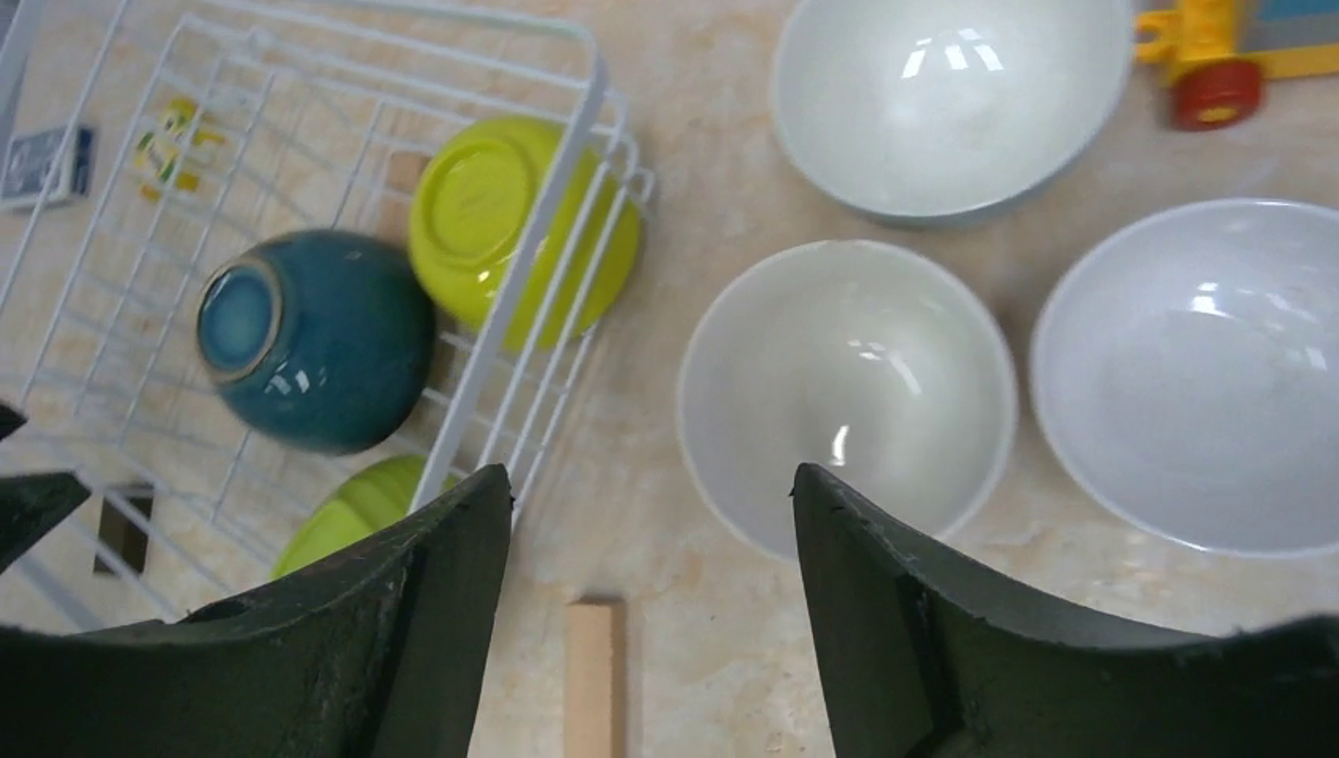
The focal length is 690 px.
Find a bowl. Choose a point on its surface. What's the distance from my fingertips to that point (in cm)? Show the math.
Where the fingertips would meet: pixel (651, 478), depth ≈ 14.9 cm
Bowl: pixel (848, 371), depth ≈ 30.2 cm
Forward = object depth - fingertip depth = 30.2 - 14.9 = 15.3 cm
Right of the fingertips ≈ 8.3 cm
Down from the fingertips ≈ -2.6 cm
Total distance = √(forward² + right² + down²) = √(15.3² + 8.3² + (-2.6)²) = 17.6 cm
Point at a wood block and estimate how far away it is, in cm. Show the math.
Pixel: (597, 619)
Edge pixels: (566, 679), (626, 679)
Size in the image = 626 - 566 = 60 px
Actual size ≈ 2.8 cm
Depth = focal length × actual size / size in the image = 690 × 2.8 / 60 = 32.2 cm
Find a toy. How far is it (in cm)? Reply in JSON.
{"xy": [1224, 43], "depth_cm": 24.0}
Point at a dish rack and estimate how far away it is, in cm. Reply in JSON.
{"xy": [313, 103], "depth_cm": 46.0}
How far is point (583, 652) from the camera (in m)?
0.313
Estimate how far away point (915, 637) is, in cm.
8.0
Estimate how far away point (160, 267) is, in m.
0.498
